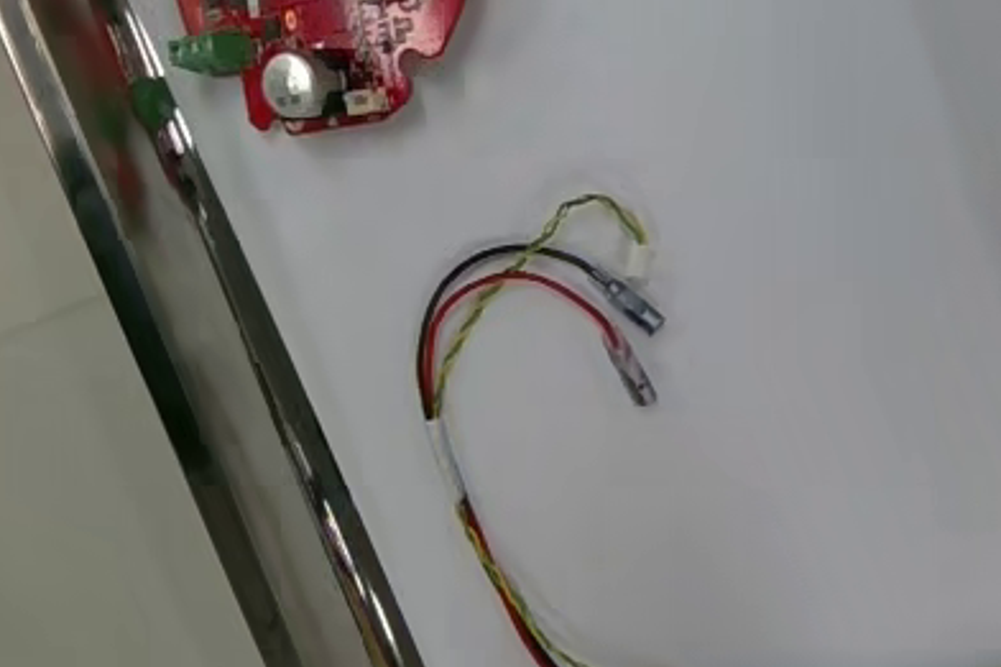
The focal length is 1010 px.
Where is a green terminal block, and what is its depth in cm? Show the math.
Pixel: (203, 52)
Edges: (169, 53), (254, 53)
Span in pixels = 254 - 169 = 85 px
Physical span: about 2.2 cm
Depth = focal length * physical span / span in pixels = 1010 * 2.2 / 85 = 26.1 cm
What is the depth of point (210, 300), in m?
0.28
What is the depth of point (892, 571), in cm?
25.9
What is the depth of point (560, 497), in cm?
27.6
